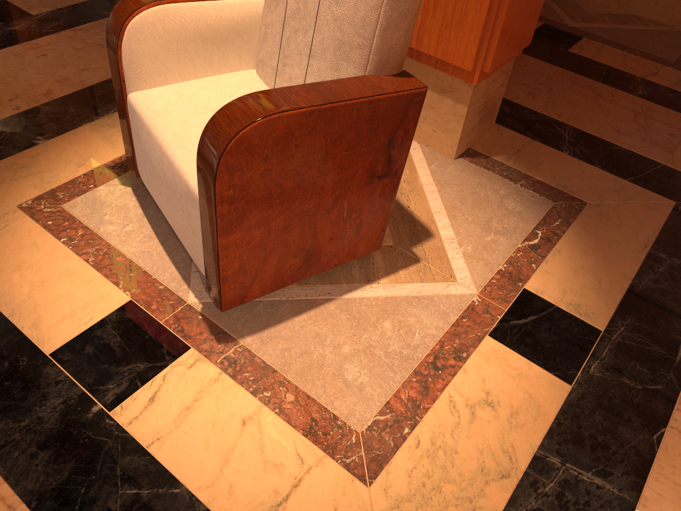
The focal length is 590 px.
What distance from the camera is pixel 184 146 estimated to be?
1.50m

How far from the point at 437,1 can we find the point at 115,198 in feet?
3.98

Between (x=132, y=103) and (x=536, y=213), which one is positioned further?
(x=536, y=213)

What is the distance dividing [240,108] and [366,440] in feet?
2.60

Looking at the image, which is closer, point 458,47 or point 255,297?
point 255,297

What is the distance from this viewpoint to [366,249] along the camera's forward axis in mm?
1716

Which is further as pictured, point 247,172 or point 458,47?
point 458,47

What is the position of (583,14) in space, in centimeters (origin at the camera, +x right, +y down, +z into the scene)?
(144, -129, 350)

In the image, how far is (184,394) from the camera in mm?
1387

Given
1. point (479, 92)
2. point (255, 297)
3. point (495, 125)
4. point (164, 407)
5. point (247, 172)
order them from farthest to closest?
point (495, 125) > point (479, 92) > point (255, 297) > point (164, 407) > point (247, 172)

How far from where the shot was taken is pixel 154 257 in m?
1.71

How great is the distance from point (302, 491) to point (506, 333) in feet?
2.32

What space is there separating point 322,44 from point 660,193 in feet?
4.77

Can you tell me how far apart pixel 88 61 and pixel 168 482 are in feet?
6.33

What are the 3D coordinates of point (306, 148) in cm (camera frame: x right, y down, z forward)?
(-8, -19, 133)

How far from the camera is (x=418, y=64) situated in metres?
2.11

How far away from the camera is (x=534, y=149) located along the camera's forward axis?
234 cm

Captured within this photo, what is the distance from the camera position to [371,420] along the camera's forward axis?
1.38 meters

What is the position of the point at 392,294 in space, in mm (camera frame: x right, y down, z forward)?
(149, 179, 1687)

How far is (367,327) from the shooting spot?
5.22 ft

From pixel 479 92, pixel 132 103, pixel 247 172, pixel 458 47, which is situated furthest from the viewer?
pixel 479 92

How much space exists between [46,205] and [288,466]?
3.72 ft

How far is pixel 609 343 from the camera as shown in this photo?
5.34 ft
